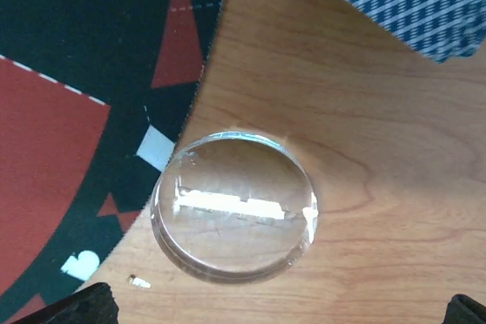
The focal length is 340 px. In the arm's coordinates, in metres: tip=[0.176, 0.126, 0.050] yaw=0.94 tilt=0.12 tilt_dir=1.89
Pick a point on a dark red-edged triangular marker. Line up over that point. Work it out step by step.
Dark red-edged triangular marker: at (180, 58)
Spot straight below the gripper: (276, 231)
Offset right in the picture ≈ -0.029 m
Offset up in the picture ≈ 0.065 m
Picture right, in the arm's axes = (cos(yaw), sin(yaw)) = (cos(0.94), sin(0.94)) = (0.590, 0.808)
Picture up, in the arm's axes = (-sin(yaw), cos(yaw)) = (-0.808, 0.590)
Move = offset right × picture right + offset up × picture up = -0.029 × (0.590, 0.808) + 0.065 × (-0.808, 0.590) = (-0.070, 0.015) m
New position = tip + move = (0.176, 0.126) + (-0.070, 0.015) = (0.106, 0.141) m
Distance to move = √((-0.070)² + 0.015²) = 0.072 m
Lined up already (within 0.02 m)? 0.072 ≥ 0.02, so no
